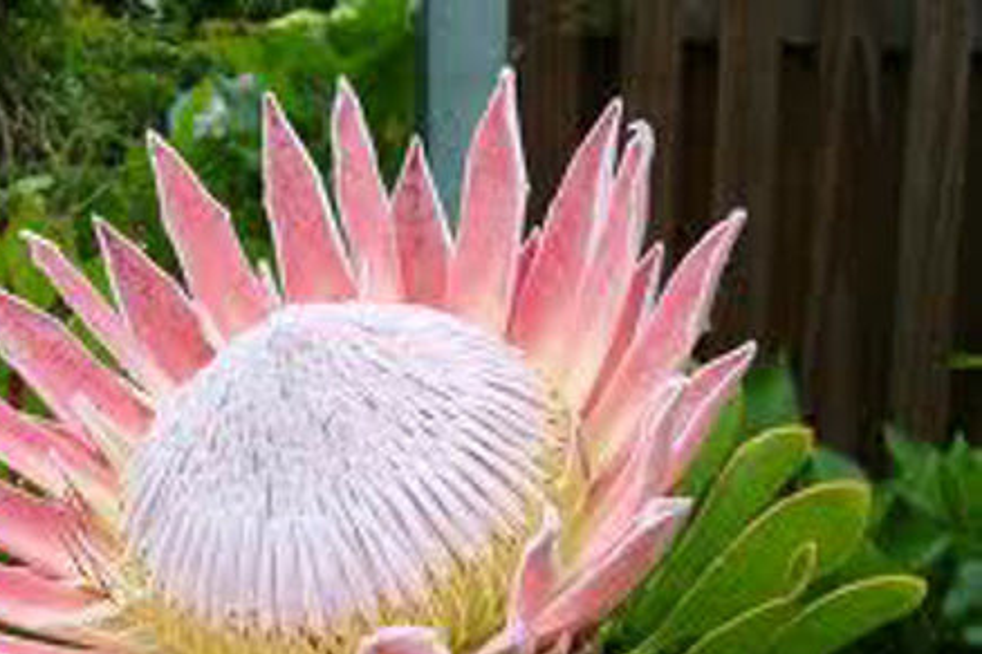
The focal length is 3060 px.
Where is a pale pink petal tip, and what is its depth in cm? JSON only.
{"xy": [489, 216], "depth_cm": 68.3}
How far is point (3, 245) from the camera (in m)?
0.903
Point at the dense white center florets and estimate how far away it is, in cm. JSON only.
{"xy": [337, 469], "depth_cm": 63.1}
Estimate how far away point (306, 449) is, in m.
0.633
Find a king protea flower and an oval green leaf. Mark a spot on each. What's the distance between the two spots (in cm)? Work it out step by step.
King protea flower: pixel (323, 455), depth ≈ 63.3 cm
Oval green leaf: pixel (770, 558), depth ≈ 67.1 cm
Difference in the image plane ≈ 10.0 cm
Depth difference = 67.1 - 63.3 = 3.8 cm
Straight-line distance = √(difference in the image plane² + depth difference²) = √(10.0² + 3.8²) = 10.7 cm
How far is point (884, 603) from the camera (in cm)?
68.0
